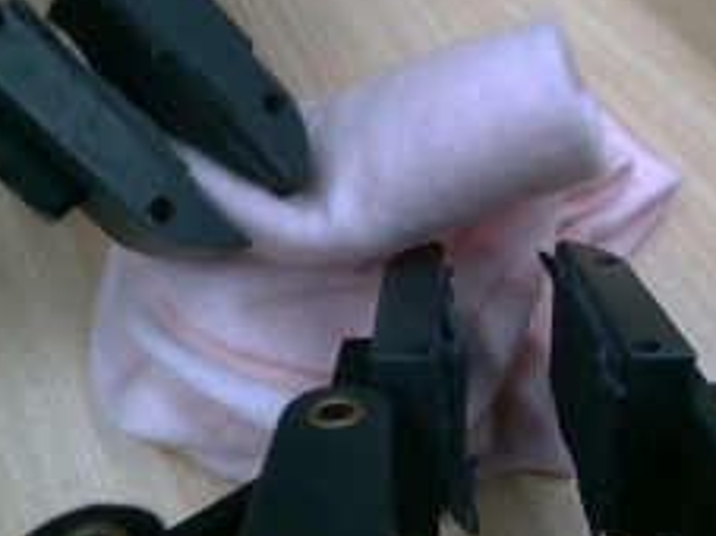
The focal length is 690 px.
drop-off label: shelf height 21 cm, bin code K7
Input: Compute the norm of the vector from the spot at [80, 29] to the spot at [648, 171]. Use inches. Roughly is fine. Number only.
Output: 4
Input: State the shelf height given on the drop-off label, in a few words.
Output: 21 cm
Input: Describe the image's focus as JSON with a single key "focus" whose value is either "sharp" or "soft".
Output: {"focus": "soft"}
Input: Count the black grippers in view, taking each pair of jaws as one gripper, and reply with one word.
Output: Two
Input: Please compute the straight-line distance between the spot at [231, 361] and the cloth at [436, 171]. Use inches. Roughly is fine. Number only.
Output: 2
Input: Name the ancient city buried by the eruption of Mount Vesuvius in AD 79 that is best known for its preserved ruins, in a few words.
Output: Pompeii
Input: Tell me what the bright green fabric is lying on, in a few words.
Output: The fabric is pink, on a wood-grain surface.
